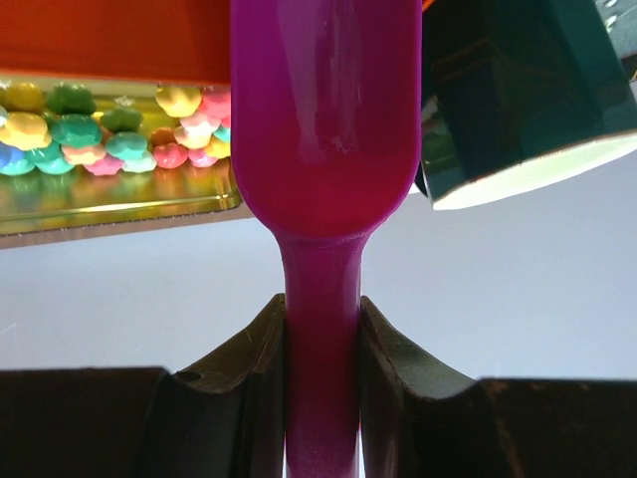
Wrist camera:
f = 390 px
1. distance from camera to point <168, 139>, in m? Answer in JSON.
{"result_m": 0.269}
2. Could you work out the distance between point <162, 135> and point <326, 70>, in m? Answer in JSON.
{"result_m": 0.213}
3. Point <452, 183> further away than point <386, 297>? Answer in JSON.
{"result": false}
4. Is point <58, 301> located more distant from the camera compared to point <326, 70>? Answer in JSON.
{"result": true}
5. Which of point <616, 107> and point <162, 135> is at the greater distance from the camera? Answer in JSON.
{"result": "point <162, 135>"}
